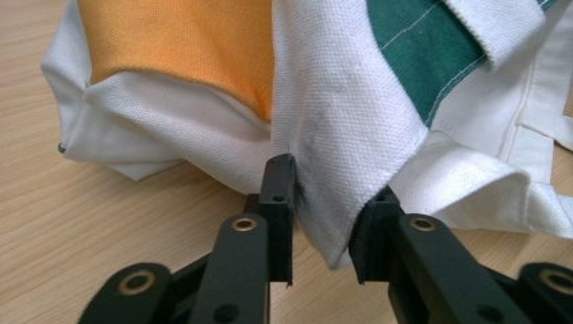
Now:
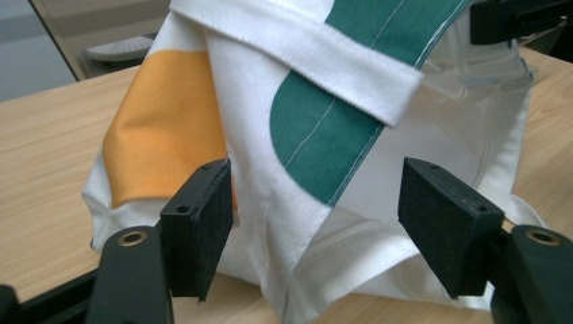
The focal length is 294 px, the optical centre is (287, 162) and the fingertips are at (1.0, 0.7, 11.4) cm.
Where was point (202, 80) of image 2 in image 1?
out of view
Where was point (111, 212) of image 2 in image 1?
[90, 89]
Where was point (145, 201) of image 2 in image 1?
[146, 77]
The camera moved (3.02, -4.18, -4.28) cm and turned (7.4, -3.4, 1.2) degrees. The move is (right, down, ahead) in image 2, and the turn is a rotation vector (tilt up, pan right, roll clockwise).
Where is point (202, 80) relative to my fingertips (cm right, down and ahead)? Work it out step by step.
Same point in image 1: out of view, so can't triangulate
Estimated depth ≈ 18.7 cm
Right of the camera = (x - centre x) × depth / focal length = (202 - 287) × 18.7 / 294 = -5.4 cm
Down from the camera = (y - centre y) × depth / focal length = (80 - 162) × 18.7 / 294 = -5.2 cm
Offset = (right, down, depth) - fingertips = (-5.4, -5.2, 18.7) - (1.0, 0.7, 11.4) = (-6.4, -5.9, 7.3) cm
Between the fingers? no
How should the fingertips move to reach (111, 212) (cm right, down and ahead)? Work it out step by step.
Same point in image 1: (90, 89)
Lens distortion: small
Corrected for the turn = (90, 89) rotated by (-7.4, 3.4, -1.2) degrees = (117, 134)
Shift in y = 134 - 212 = -78 px
Pixels from centre = 134 - 162 = -28 px
Depth = (focal length × move down - pixels from centre × move ahead) / shift = (294 × (-4.18) - (-28) × (-4.28)) / (-78) = (-1228.92 - 119.84) / (-78) = -1348.76 / (-78) = 17.3 cm
Right of the camera = (x - centre x) × depth / focal length = (111 - 287) × 17.3 / 294 = -10.4 cm
Down from the camera = (y - centre y) × depth / focal length = (212 - 162) × 17.3 / 294 = 2.9 cm
Offset = (right, down, depth) - fingertips = (-10.4, 2.9, 17.3) - (1.0, 0.7, 11.4) = (-11.4, 2.2, 5.9) cm
Between the fingers? no
